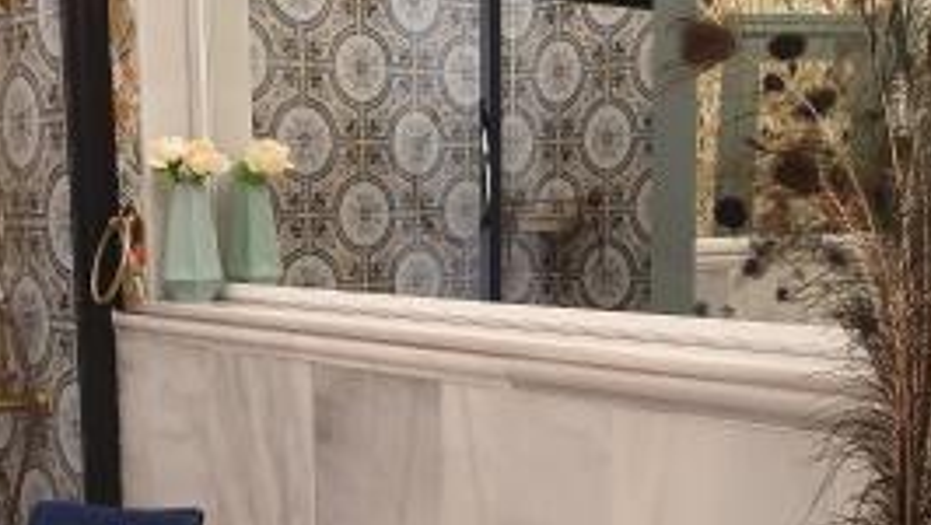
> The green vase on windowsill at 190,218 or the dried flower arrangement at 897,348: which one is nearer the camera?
The dried flower arrangement
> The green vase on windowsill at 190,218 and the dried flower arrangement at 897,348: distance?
About 124.4 cm
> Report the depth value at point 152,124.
About 268.3 cm
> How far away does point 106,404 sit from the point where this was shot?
About 280.6 cm
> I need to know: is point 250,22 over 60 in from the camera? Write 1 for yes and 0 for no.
1
